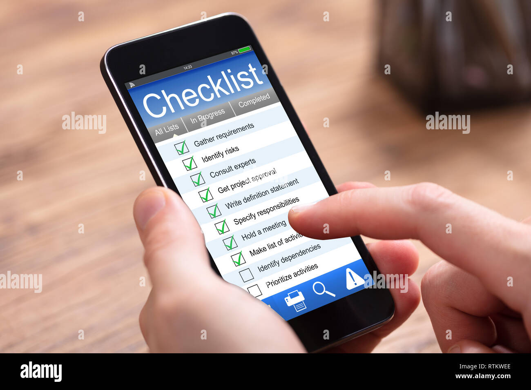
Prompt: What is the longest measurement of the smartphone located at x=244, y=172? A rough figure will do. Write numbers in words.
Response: twelve centimetres

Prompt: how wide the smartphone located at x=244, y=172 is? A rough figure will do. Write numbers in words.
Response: five centimetres

